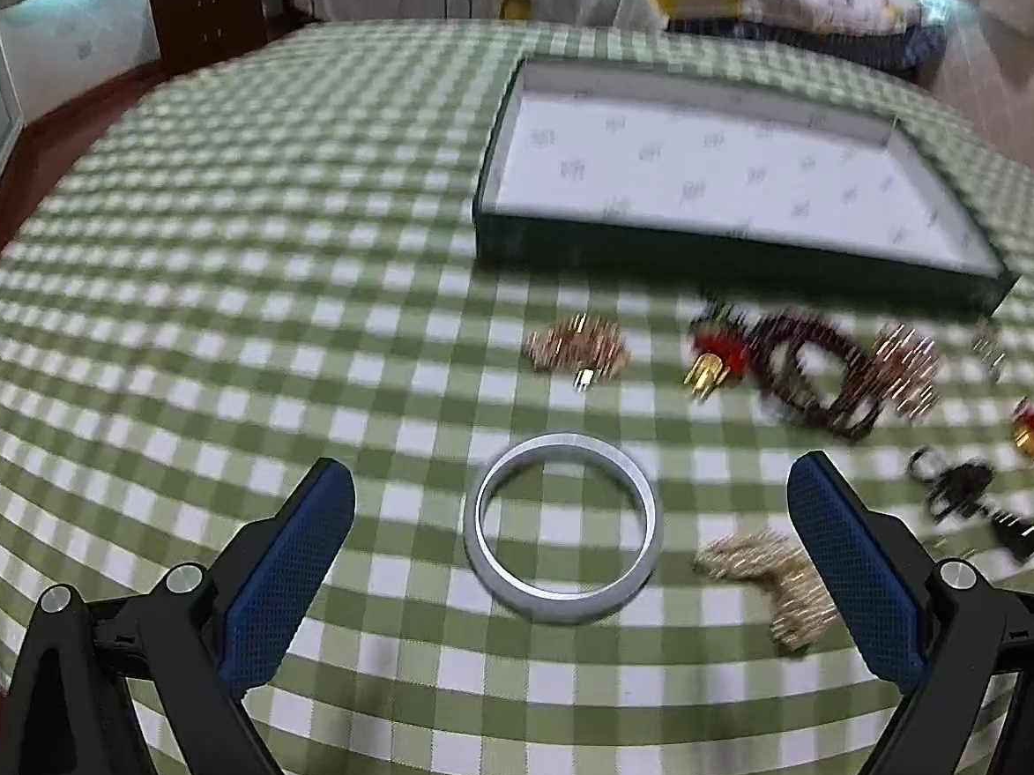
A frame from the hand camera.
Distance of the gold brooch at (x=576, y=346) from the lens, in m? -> Approximately 0.233 meters.
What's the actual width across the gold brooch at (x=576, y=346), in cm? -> Approximately 4.2 centimeters.
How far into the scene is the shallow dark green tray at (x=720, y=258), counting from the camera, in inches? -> Approximately 10.3 inches.
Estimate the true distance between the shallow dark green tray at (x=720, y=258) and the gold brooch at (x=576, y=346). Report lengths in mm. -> Approximately 87 millimeters.
